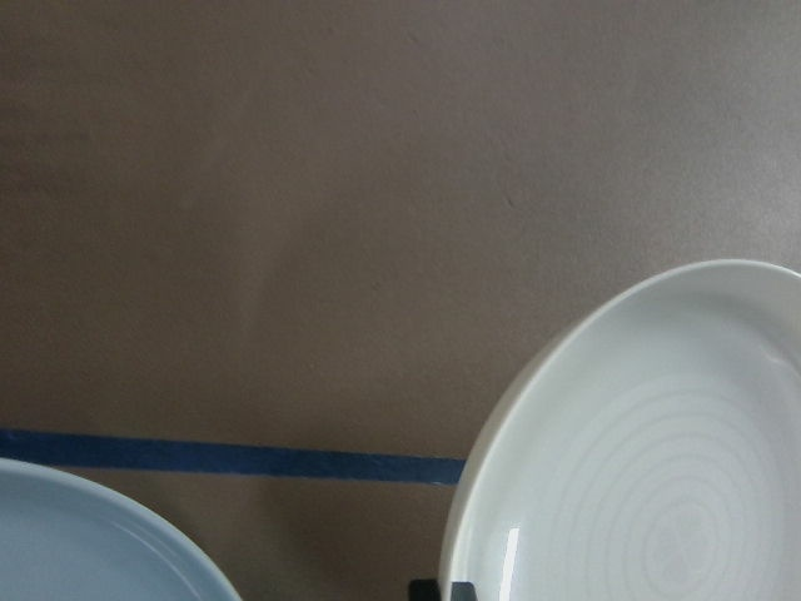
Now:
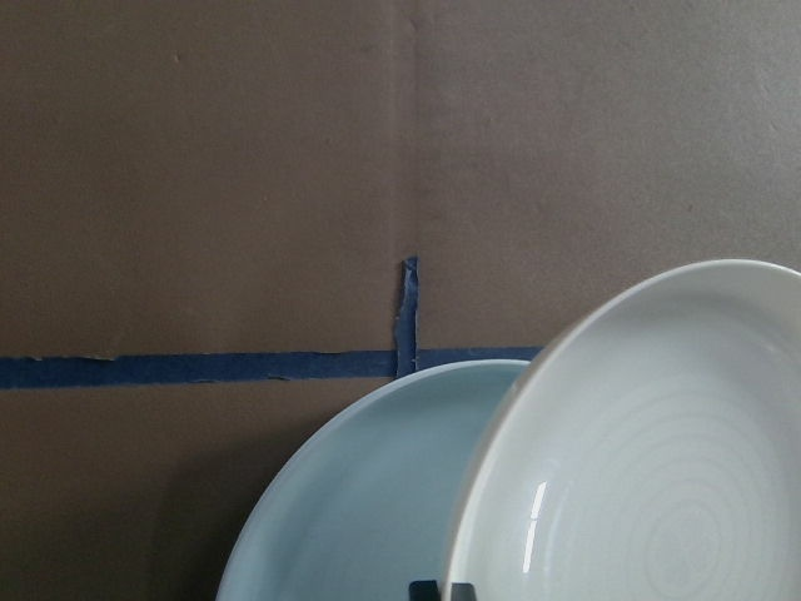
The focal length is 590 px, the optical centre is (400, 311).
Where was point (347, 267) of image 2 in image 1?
out of view
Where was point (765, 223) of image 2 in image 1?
[483, 306]
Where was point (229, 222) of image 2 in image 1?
out of view
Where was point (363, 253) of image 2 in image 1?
out of view
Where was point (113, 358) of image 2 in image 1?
out of view
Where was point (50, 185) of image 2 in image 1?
out of view
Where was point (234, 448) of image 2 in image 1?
out of view
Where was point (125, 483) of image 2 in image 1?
out of view
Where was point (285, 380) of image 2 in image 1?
out of view
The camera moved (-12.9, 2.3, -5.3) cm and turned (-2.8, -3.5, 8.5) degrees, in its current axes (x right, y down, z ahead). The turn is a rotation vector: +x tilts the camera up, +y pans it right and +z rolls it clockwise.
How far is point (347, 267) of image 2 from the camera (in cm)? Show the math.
In image 1: out of view, so can't triangulate
Estimated depth ≈ 21.4 cm
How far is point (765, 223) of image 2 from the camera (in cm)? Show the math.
In image 1: (483, 306)
Lens distortion: small
With the camera's turn undone = (483, 306) rotated by (2.8, 3.5, -8.5) degrees = (516, 262)
Disparity in x = 516 - 765 = -249 px
Pixels from centre = 516 - 400 = 116 px
Depth = (focal length * move right - pixels from centre * move ahead) / disparity = (590 * (-12.9) - 116 * (-5.3)) / (-249) = (-7611 - (-614.8)) / (-249) = -6996.2 / (-249) = 28.1 cm
